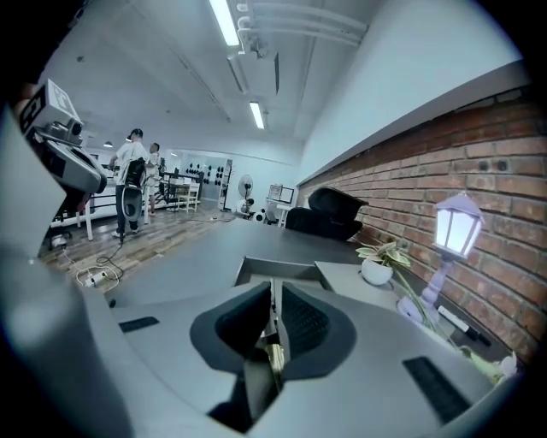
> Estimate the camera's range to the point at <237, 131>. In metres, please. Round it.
3.92 metres
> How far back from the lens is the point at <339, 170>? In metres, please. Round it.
1.29 metres
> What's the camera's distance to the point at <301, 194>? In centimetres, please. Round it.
349 centimetres
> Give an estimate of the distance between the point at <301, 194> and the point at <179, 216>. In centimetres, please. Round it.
323 centimetres
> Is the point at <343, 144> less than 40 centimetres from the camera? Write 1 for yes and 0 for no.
0
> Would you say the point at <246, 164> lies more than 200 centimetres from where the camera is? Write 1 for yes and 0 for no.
1
